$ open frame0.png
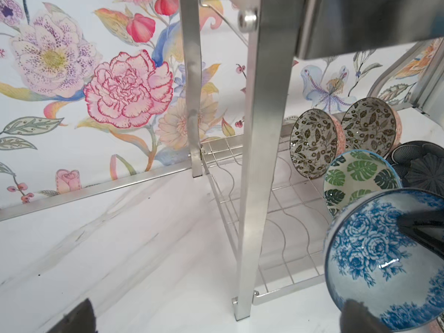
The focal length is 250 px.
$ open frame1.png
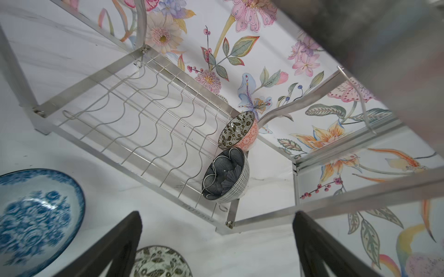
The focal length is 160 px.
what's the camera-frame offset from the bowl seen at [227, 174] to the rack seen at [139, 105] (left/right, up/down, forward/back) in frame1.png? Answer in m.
Left: 0.215 m, then up: 0.153 m, then forward: 0.027 m

